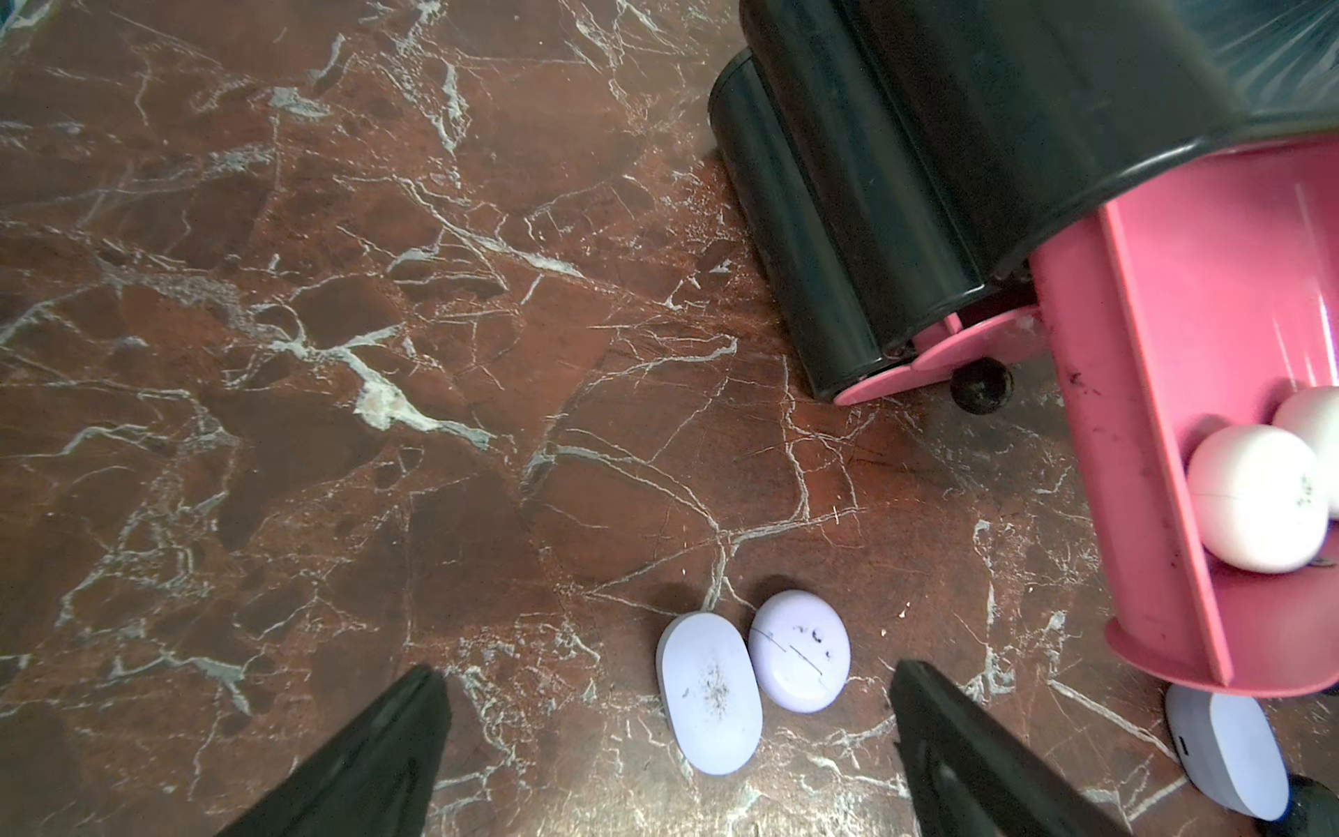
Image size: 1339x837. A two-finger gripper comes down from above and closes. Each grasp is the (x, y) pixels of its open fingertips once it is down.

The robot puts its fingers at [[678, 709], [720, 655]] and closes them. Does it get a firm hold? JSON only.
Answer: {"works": false, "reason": "too_narrow"}

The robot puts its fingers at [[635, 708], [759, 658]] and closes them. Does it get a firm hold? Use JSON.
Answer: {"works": true}

